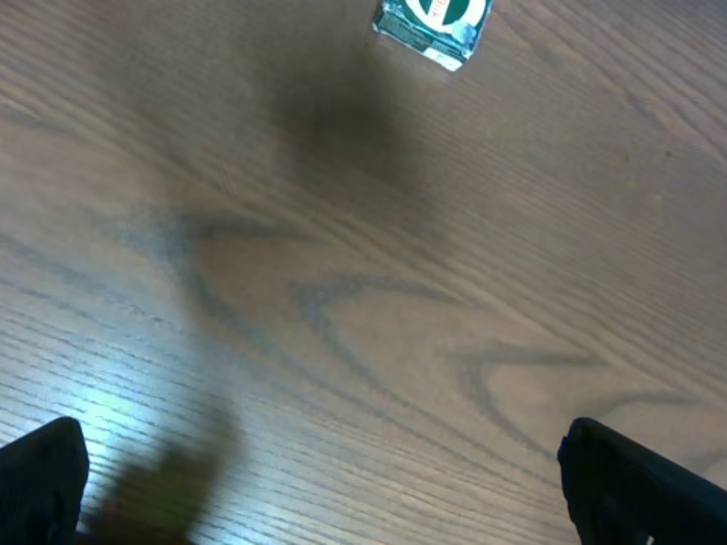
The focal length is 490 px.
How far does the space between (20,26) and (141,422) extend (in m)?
0.218

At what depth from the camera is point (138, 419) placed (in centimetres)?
24.9

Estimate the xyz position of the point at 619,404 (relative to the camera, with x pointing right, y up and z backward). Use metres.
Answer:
(0.176, -0.091, -0.355)

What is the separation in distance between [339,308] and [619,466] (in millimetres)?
217

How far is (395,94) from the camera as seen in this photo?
0.312m

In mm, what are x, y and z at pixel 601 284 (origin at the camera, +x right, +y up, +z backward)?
(164, -9, -356)

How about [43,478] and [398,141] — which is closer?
[43,478]

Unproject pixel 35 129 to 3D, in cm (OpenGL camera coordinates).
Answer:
(-17.1, 7.4, -24.1)

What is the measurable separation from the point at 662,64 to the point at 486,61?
0.152 metres

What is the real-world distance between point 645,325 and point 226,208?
11.89 inches

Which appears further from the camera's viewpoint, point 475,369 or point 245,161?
point 475,369

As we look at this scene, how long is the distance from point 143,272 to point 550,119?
284mm

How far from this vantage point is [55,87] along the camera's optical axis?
0.805 ft

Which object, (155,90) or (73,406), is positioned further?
(155,90)

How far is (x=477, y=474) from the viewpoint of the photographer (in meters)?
0.314

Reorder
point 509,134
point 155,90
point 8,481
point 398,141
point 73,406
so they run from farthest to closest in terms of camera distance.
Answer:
point 509,134 → point 398,141 → point 155,90 → point 73,406 → point 8,481

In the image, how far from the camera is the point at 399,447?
29.8 cm

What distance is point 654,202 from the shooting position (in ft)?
1.239

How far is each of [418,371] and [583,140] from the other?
0.202 metres

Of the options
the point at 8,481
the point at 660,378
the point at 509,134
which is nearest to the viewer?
the point at 8,481

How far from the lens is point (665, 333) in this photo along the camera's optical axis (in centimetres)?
37.4

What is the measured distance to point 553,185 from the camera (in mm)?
348

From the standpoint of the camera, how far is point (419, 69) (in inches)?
12.56
